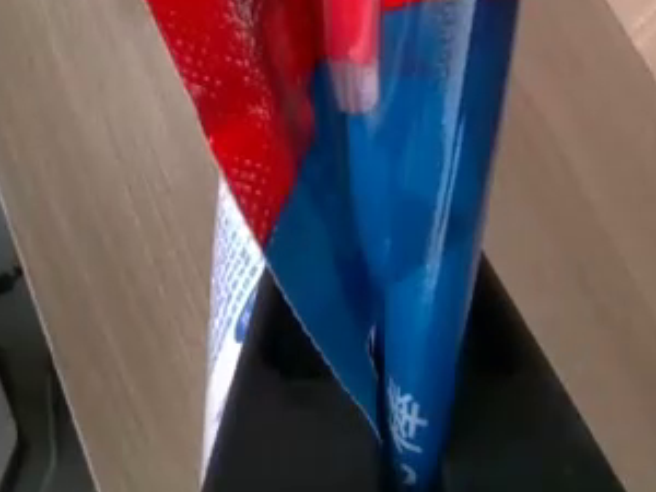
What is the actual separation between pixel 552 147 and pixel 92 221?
32.5 cm

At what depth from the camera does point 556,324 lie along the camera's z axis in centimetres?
47.5

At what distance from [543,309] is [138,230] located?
262mm

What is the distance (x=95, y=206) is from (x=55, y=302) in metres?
0.06

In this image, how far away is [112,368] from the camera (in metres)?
0.38

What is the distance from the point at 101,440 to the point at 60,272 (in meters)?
0.09

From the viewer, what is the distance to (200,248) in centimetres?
41.8

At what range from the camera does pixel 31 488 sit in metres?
0.98

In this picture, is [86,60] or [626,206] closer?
[86,60]

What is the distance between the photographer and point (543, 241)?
0.49 metres

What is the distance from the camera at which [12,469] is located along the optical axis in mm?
813

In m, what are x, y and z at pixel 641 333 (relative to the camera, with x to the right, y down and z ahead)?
(0.210, 0.058, 0.493)

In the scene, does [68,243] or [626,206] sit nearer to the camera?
[68,243]

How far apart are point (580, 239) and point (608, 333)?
66mm

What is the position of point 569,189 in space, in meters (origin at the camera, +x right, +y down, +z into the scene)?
(0.171, -0.041, 0.516)

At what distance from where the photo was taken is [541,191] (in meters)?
0.51

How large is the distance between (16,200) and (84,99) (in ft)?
0.25

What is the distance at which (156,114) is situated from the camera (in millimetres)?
436

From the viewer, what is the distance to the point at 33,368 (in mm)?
1005

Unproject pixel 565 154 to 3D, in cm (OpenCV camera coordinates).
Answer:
(17.2, -6.7, 52.5)

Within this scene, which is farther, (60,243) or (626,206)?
(626,206)
